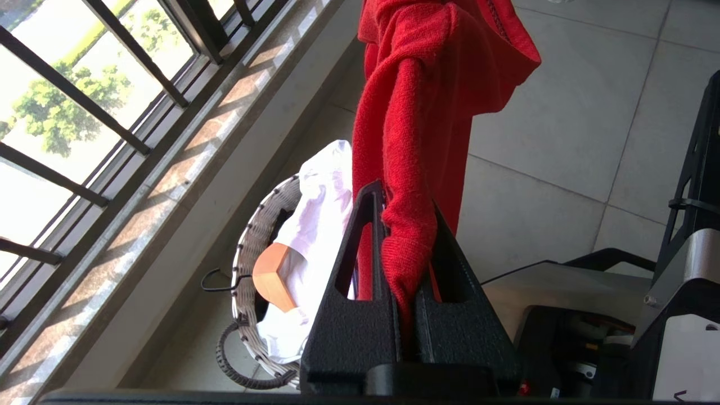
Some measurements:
- The tiled floor located at x=562, y=123 or the laundry basket located at x=253, y=237: which one is farther away from the camera?
- the tiled floor
- The spot at pixel x=625, y=32 or the spot at pixel x=336, y=187: which one is farther away from the camera?
- the spot at pixel x=625, y=32
- The spot at pixel x=561, y=131 or the spot at pixel x=261, y=314: which one is farther away from the camera?
- the spot at pixel x=561, y=131
